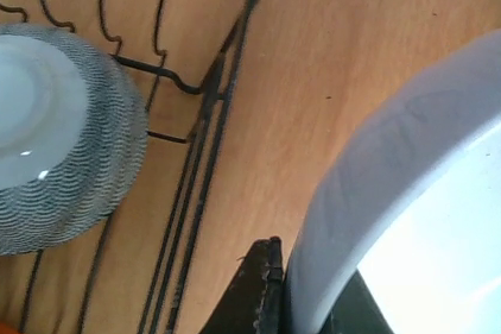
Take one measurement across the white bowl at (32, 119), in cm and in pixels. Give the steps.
Real size: about 10.4 cm
Opposite edges: (32, 25), (32, 250)
Size in the image = 250 - 25 = 225 px
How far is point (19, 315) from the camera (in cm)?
24.6
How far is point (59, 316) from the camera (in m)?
0.250
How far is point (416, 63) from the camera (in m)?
0.343
